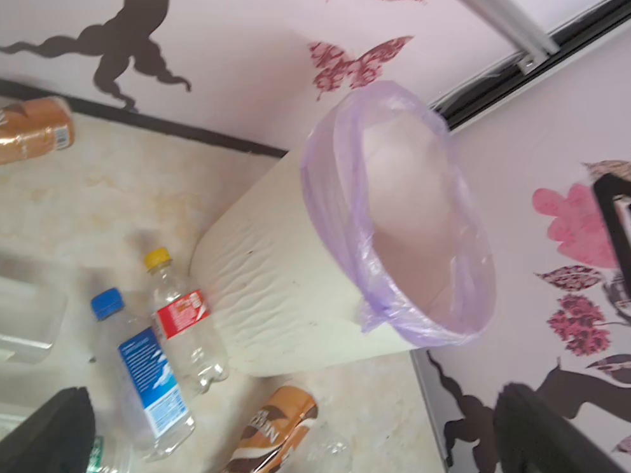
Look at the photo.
front-most of the surface at [425, 126], the surface at [151, 428] = The surface at [151, 428]
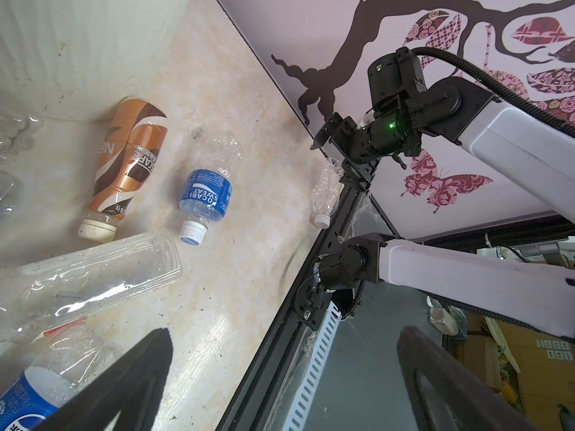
front-most of the surface at [183, 382], the surface at [559, 158] = The surface at [559, 158]
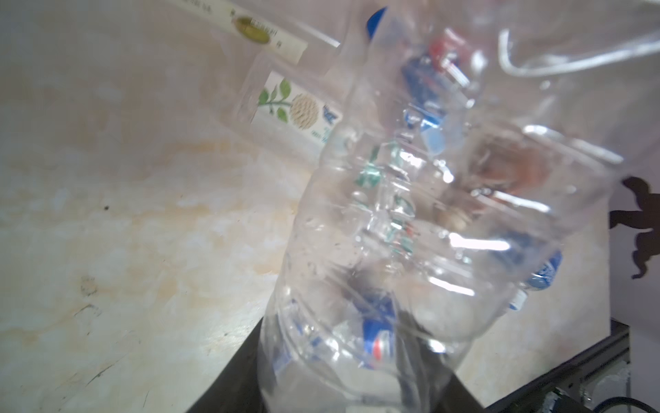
front-most of the surface at [197, 67], the surface at [582, 377] = The surface at [197, 67]
